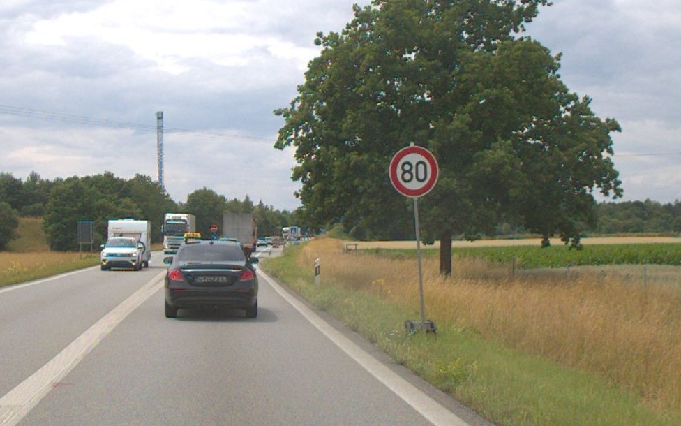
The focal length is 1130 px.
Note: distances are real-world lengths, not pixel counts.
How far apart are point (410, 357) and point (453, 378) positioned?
7.02ft

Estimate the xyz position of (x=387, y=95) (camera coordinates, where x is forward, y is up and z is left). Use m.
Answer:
(39.98, 3.91, -1.63)

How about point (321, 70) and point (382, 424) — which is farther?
point (321, 70)

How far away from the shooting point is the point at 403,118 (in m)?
38.8

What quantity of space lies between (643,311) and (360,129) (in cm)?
1713

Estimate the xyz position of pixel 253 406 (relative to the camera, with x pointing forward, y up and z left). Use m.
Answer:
(10.23, -1.68, 0.79)

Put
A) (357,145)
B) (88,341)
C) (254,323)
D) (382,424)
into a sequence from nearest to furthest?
1. (382,424)
2. (88,341)
3. (254,323)
4. (357,145)

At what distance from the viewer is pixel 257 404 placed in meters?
10.4

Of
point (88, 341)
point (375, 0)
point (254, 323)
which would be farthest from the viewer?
point (375, 0)

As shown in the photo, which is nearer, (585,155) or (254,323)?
(254,323)

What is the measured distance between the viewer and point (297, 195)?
45723 millimetres

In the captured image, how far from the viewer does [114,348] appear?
15443mm

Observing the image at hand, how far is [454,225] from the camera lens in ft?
132

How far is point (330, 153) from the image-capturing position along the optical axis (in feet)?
127

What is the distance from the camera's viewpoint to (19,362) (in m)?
13.5

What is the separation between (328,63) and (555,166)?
915 cm

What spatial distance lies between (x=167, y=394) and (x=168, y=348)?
191 inches

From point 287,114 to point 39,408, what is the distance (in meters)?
30.9

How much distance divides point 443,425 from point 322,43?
32898 millimetres

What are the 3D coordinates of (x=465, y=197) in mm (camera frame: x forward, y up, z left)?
(36579, 456, -3951)

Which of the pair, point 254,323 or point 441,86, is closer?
point 254,323

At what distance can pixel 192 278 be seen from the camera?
20.3 m

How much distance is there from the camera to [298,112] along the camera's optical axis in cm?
4161
